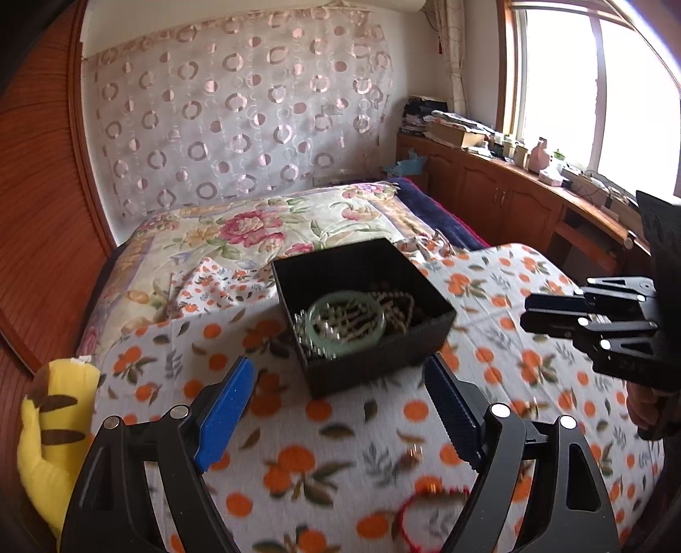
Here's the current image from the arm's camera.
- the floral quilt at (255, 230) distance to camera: 98.0 cm
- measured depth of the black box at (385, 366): 20.2 cm
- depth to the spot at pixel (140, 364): 21.3 cm
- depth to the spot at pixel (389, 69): 150.9 cm
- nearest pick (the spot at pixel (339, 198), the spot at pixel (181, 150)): the spot at pixel (339, 198)
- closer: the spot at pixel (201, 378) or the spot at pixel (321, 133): the spot at pixel (201, 378)
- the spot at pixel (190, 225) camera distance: 100.8 cm
